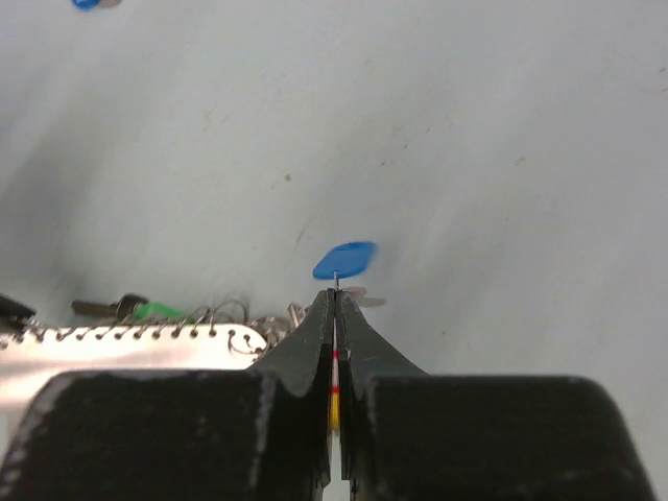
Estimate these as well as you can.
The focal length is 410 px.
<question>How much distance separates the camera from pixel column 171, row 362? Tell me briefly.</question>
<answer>Pixel column 171, row 362 has a depth from the camera of 8.7 inches.</answer>
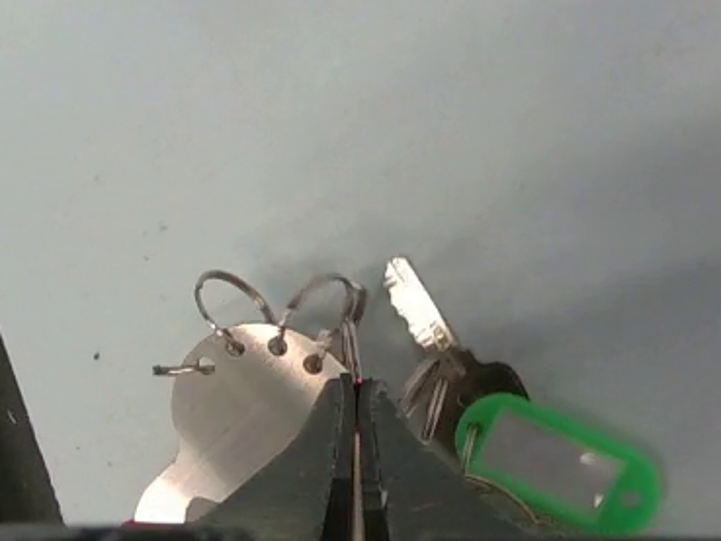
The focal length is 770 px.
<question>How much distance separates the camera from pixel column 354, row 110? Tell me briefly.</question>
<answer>Pixel column 354, row 110 has a depth from the camera of 7.5 inches.</answer>
